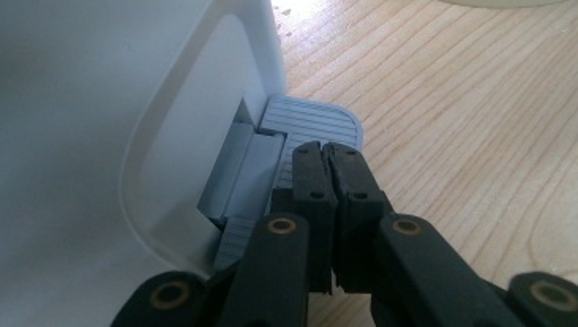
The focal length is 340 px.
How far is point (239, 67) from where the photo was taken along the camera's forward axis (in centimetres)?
9.4

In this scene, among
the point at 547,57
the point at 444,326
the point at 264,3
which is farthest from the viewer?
the point at 547,57

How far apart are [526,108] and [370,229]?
0.10m

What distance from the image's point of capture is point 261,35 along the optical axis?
97 mm

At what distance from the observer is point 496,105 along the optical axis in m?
0.13

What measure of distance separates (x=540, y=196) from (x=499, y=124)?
30 millimetres

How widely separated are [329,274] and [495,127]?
94 mm

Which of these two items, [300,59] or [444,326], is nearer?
[444,326]

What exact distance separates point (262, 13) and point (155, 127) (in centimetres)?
5.3

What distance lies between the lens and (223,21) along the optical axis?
0.252ft

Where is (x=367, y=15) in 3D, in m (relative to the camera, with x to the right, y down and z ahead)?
(0.039, -0.075, 0.170)

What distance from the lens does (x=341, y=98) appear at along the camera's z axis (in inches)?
5.80

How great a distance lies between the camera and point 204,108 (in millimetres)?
81

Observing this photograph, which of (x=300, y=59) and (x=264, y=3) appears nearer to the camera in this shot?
(x=264, y=3)

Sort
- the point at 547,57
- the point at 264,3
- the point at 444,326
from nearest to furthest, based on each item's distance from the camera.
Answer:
the point at 444,326 < the point at 264,3 < the point at 547,57

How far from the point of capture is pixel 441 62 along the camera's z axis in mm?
148

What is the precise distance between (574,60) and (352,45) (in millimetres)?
90

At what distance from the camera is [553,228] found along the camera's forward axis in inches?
4.30

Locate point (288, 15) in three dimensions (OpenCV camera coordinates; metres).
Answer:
(0.000, -0.079, 0.180)

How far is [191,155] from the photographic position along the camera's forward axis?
80mm

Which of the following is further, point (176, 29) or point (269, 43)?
point (269, 43)

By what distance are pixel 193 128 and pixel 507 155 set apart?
0.11m

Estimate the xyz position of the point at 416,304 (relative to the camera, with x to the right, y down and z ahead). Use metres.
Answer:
(0.020, 0.022, 0.054)
